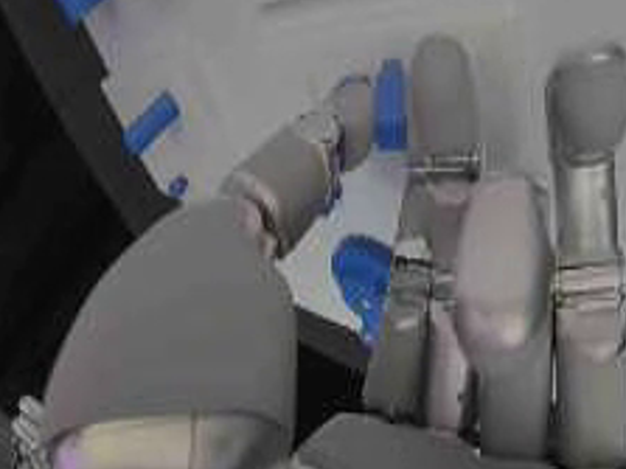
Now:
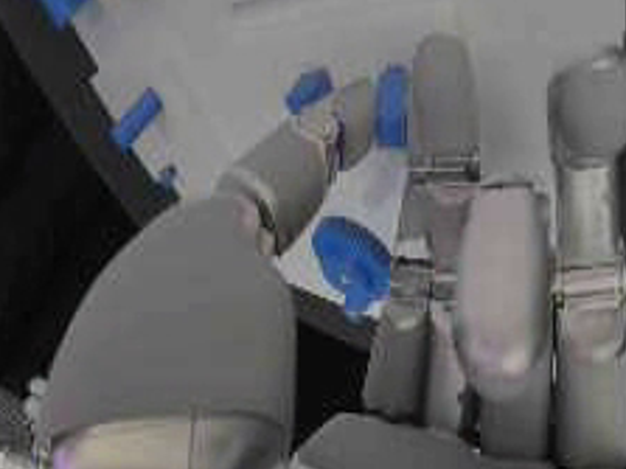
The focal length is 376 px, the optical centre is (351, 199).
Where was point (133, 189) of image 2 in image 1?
[136, 199]
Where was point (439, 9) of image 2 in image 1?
[497, 17]
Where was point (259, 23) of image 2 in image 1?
[295, 26]
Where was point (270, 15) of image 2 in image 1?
[308, 17]
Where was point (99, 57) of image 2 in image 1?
[112, 59]
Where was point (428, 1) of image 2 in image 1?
[485, 8]
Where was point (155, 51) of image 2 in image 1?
[175, 54]
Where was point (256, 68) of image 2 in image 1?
[287, 74]
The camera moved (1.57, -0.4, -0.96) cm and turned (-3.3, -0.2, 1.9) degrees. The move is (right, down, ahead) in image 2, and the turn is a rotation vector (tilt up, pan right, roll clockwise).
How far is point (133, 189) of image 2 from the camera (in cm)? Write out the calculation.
Match in image 1: (136, 199)
Lens distortion: too large to triangulate
Depth ≈ 54.2 cm
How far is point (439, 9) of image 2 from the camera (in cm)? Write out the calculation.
Match in image 1: (497, 17)
Lens distortion: too large to triangulate
Depth ≈ 11.1 cm
